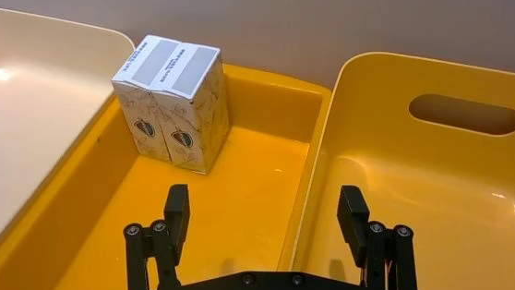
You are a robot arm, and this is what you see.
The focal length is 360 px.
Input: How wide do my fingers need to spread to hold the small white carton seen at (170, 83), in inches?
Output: About 3.9 in across.
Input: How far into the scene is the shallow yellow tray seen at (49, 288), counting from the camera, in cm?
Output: About 26.7 cm.
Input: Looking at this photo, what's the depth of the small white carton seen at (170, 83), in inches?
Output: Somewhere near 10.6 in.
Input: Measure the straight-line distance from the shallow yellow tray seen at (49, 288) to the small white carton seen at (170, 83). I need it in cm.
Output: Looks like 17.7 cm.
